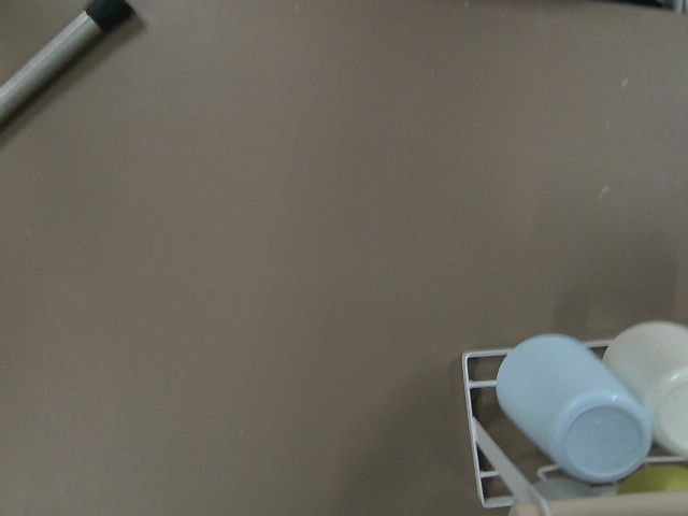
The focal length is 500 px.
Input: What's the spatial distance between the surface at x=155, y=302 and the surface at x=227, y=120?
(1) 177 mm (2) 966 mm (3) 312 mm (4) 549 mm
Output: 1
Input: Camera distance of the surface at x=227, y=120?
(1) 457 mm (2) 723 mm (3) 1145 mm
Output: 1
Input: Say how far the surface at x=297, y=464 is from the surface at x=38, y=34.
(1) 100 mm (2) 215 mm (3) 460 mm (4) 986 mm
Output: 3
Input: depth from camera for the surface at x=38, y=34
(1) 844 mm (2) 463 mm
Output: 2
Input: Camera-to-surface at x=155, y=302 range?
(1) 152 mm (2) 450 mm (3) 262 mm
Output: 2
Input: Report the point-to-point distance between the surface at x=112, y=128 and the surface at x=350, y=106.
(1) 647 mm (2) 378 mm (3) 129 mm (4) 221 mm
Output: 4
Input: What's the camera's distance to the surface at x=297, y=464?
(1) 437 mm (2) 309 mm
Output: 1
